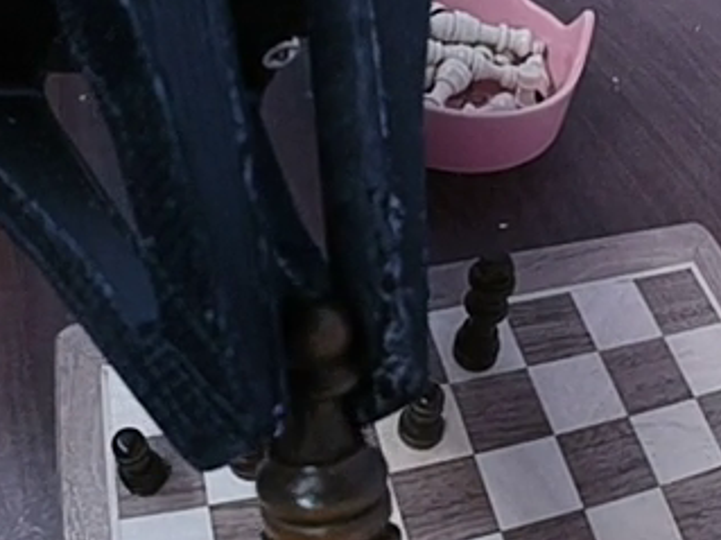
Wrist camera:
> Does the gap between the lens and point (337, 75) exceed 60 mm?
Yes.
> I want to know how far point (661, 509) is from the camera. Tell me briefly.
244 mm or so.
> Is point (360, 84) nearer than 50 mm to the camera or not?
No.
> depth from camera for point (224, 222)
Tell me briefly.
66 mm.
